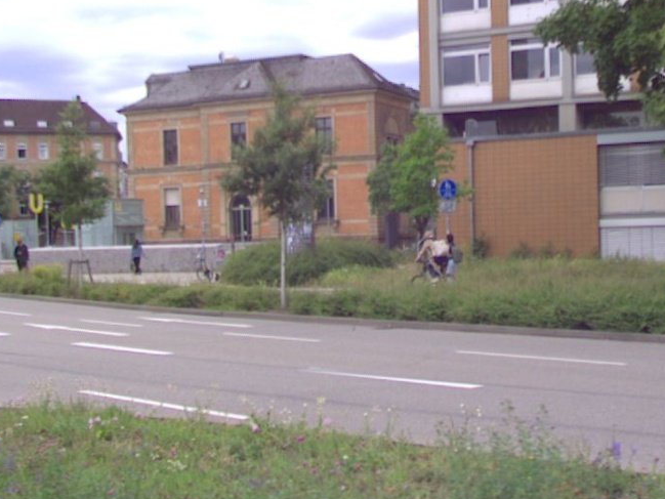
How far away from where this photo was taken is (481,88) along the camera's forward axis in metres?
50.8

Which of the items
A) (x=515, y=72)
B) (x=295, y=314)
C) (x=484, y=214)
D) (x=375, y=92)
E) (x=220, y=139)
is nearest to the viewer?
(x=295, y=314)

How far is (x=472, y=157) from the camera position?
38.3 meters

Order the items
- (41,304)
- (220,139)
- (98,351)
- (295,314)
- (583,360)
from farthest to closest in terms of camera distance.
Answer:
1. (220,139)
2. (41,304)
3. (295,314)
4. (98,351)
5. (583,360)

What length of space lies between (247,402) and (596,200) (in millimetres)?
27387

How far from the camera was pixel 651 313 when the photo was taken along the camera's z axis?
16339mm

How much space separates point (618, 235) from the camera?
35.8m

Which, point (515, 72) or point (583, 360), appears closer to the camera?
point (583, 360)

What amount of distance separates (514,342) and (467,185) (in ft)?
55.1

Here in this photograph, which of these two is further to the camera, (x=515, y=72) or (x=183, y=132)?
(x=183, y=132)

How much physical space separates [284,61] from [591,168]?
39.7m

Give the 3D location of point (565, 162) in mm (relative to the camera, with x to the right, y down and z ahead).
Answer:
(8416, -3062, 36556)

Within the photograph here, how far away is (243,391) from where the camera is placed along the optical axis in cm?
1159

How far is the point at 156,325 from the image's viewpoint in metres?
24.6

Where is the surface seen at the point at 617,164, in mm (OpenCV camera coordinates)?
(10100, -2938, 35782)

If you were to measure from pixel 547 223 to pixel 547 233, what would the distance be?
1.15 feet

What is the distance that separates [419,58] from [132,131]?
29750 mm

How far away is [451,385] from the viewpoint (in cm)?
1174

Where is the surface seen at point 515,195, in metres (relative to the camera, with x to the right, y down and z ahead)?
(6.80, -1.96, 37.46)

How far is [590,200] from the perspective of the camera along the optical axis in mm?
36040

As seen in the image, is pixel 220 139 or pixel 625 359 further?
pixel 220 139

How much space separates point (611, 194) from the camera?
3595cm

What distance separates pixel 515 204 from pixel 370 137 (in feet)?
97.0
